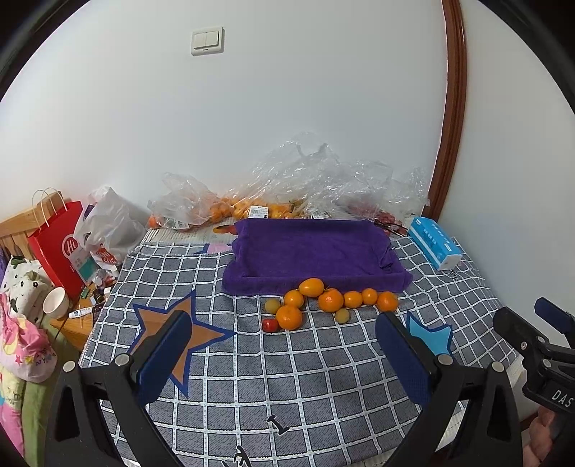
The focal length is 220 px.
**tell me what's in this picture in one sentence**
a table with a grid-patterned cover holds a purple bin, some loose orange fruit and clear plastic bags, with black gripper parts showing at the edges.

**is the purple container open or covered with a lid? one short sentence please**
it's open, with no lid on it.

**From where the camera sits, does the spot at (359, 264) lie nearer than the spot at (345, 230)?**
yes

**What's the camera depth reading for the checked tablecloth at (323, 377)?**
26.4 centimetres

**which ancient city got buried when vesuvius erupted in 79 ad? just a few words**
pompeii

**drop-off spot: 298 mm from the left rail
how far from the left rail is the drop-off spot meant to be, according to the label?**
298 mm

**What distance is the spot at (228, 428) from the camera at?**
20.2 centimetres

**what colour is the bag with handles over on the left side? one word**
red

